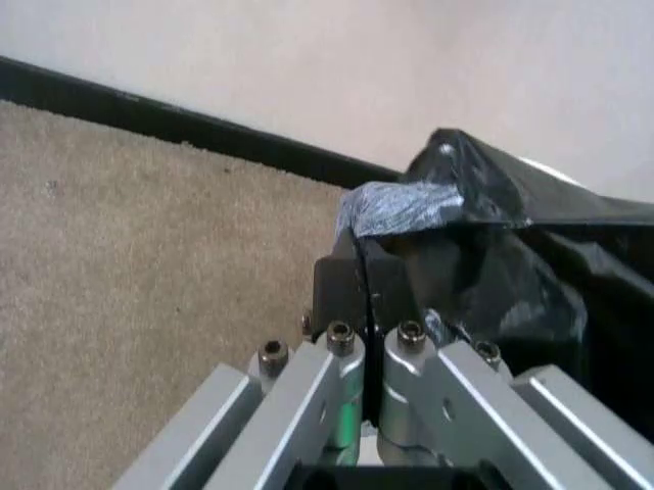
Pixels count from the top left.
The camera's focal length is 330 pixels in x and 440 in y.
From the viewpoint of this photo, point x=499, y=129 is 23.1 inches away.
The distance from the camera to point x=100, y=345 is 14.5 inches.
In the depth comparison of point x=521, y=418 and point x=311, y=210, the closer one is point x=521, y=418.
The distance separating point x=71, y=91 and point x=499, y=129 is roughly 27.5 inches.
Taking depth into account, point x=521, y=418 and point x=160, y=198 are 20.6 inches apart.
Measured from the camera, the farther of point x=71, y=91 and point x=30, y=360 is point x=71, y=91.
